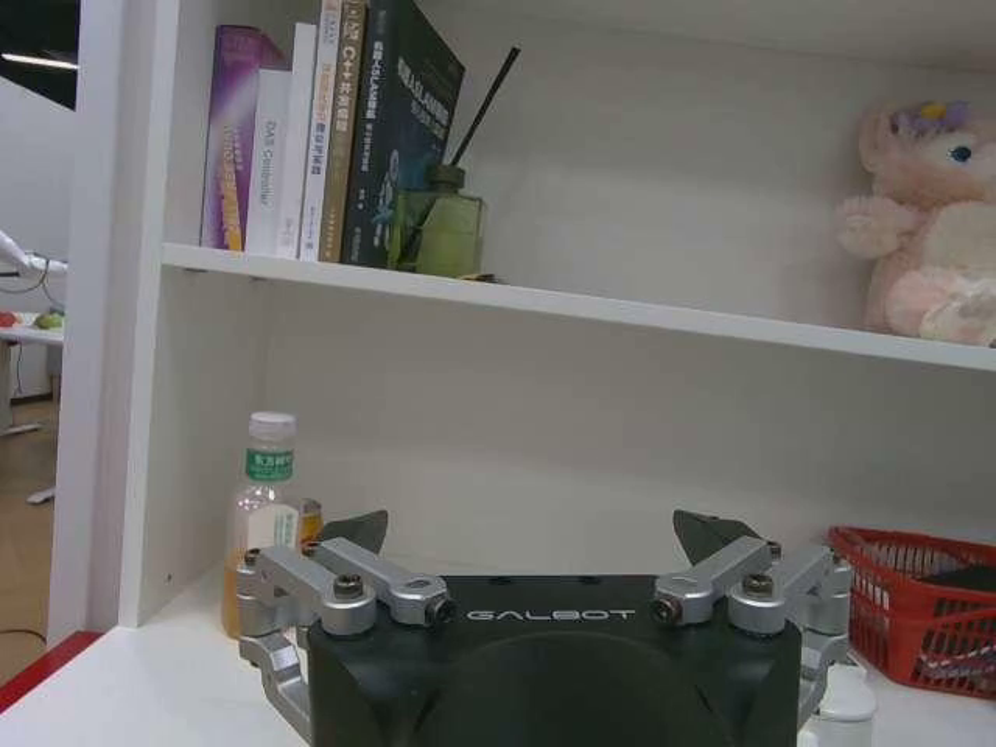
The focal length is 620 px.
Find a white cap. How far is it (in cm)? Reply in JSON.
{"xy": [268, 427], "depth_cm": 54.7}
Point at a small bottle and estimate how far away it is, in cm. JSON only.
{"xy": [265, 517], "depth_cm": 54.4}
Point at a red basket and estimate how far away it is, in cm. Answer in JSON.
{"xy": [928, 634], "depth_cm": 60.5}
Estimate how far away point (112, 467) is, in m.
0.795
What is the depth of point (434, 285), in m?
0.513
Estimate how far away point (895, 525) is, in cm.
76.9
